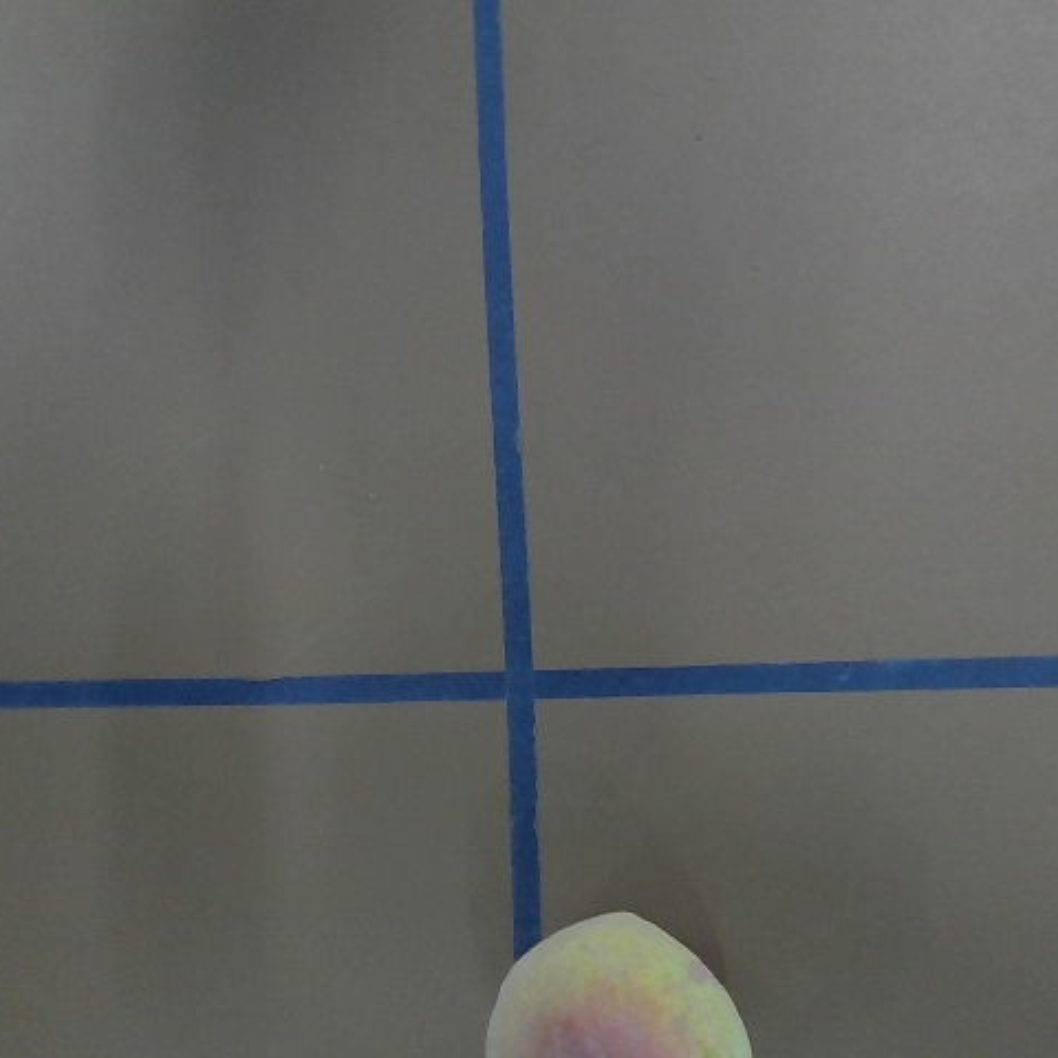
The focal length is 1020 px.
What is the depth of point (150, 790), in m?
0.367
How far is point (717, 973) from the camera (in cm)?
33.1
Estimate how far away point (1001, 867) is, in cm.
32.0
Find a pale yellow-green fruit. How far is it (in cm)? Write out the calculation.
Location: (607, 990)
Edges: (503, 985), (719, 985)
Size in pixels = 719 - 503 = 216 px
Real size ≈ 6.4 cm
Depth = focal length · real size / size in pixels = 1020 · 6.4 / 216 = 30.2 cm
